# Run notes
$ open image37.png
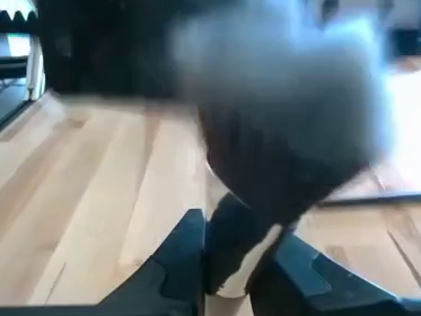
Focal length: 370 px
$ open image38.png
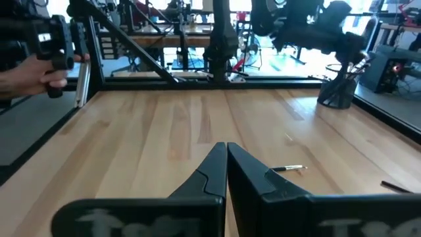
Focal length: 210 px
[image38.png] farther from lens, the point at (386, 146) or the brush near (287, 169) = The point at (386, 146)
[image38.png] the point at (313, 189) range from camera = 12.3in
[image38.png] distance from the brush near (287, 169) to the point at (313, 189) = 1.9in
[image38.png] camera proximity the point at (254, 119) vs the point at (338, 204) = The point at (338, 204)
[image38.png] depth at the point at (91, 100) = 22.3in
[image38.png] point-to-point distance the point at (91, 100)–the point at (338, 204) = 24.8in
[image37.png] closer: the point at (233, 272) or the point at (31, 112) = The point at (233, 272)
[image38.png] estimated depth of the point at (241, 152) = 3.6in
